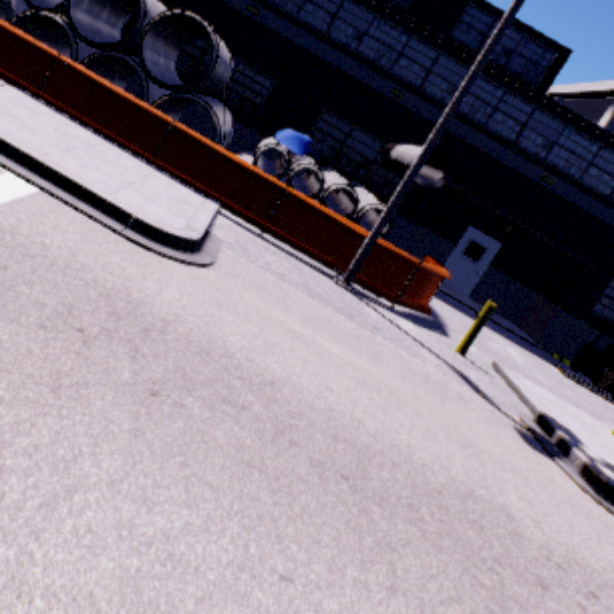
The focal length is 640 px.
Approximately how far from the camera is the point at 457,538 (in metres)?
7.12

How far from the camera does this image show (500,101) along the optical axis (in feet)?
75.0

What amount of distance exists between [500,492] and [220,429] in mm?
4505

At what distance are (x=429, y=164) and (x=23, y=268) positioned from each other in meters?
15.4

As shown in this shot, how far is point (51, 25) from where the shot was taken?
52.7ft

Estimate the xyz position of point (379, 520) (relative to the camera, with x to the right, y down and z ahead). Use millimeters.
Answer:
(603, 1829, 6447)

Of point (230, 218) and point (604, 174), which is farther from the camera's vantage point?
point (604, 174)

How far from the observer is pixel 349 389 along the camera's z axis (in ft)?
30.0

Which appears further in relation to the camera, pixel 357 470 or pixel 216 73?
pixel 216 73

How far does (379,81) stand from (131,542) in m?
20.7

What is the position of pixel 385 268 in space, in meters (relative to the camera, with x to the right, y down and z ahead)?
(1.77, -1.02, 15.47)

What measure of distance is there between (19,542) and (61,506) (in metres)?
0.43

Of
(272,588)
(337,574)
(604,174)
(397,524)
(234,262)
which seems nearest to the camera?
(272,588)

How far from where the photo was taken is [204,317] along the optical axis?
27.3ft

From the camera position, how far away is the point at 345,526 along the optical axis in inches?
235

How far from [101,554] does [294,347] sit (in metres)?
5.58

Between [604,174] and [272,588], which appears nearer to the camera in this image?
[272,588]

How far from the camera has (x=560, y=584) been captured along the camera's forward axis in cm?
765

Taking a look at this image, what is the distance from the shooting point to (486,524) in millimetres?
7874

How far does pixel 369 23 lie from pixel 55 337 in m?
19.6

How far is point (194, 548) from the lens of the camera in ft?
14.9

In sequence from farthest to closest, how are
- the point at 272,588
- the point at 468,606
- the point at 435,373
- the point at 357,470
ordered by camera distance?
the point at 435,373 > the point at 357,470 > the point at 468,606 > the point at 272,588

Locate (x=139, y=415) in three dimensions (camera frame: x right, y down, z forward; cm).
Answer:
(-139, 85, 546)
